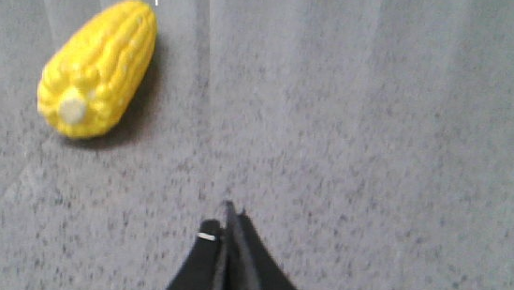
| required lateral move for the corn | Left |
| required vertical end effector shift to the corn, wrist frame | Up by 0.9 centimetres |
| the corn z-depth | 24.1 centimetres |
